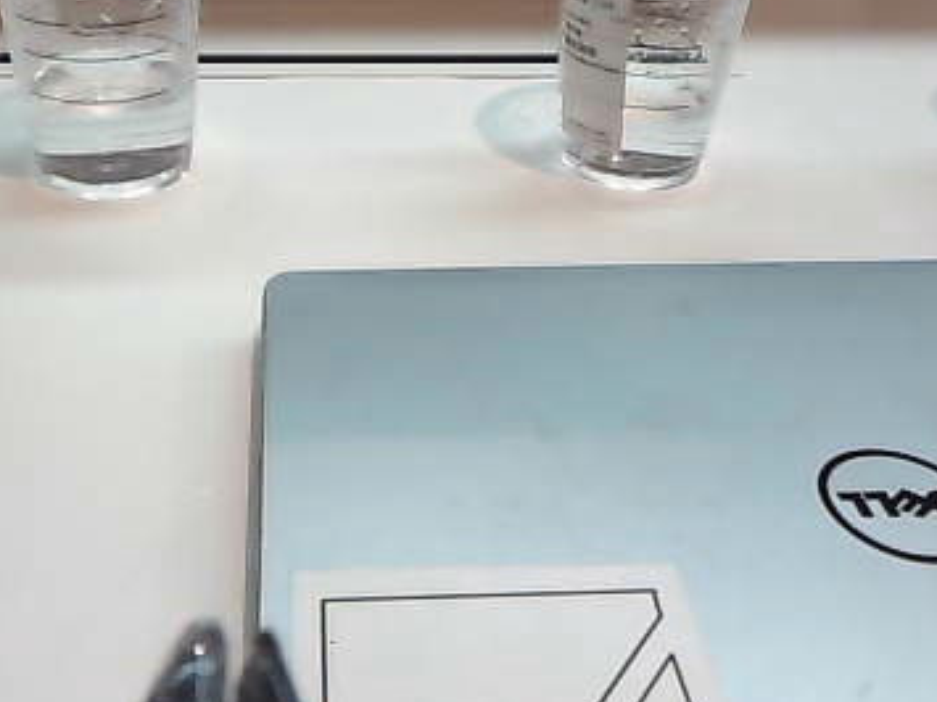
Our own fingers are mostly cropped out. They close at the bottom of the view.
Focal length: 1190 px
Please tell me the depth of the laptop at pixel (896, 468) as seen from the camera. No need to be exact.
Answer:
319 mm
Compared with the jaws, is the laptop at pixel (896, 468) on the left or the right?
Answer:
right
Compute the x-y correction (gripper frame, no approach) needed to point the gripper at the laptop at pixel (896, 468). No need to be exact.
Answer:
right 151 mm and down 139 mm
